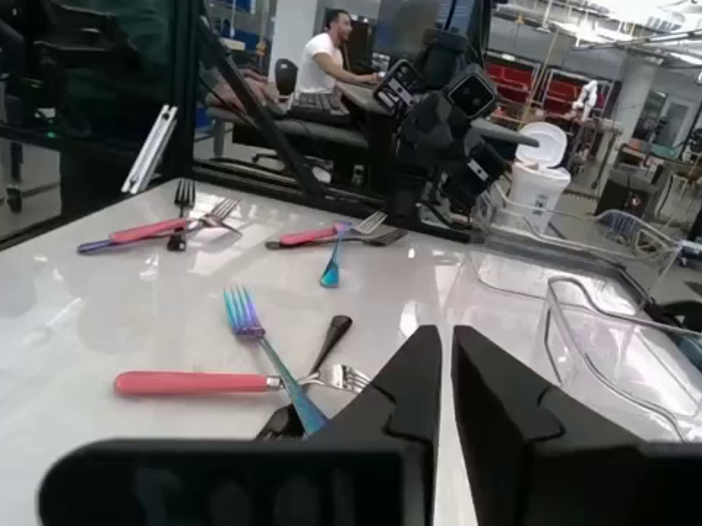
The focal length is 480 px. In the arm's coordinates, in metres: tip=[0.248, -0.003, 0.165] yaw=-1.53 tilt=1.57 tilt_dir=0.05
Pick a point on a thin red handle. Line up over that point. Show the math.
Thin red handle: pixel (138, 382)
Spot straight below the gripper: below the image
Offset right in the image ≈ -0.152 m
Offset up in the image ≈ 0.166 m
Image right, in the arm's axes = (cos(yaw), sin(yaw)) = (cos(-1.53), sin(-1.53)) = (0.041, -0.999)
Image up, in the arm's axes = (-sin(yaw), cos(yaw)) = (0.999, 0.041)
Move = offset right × image right + offset up × image up = -0.152 × (0.041, -0.999) + 0.166 × (0.999, 0.041) = (0.160, 0.159) m
New position = tip + move = (0.248, -0.003) + (0.160, 0.159) = (0.408, 0.156) m
Distance to move = √(0.160² + 0.159²) = 0.226 m
Already lined up (within 0.02 m)? 0.226 ≥ 0.02, so no
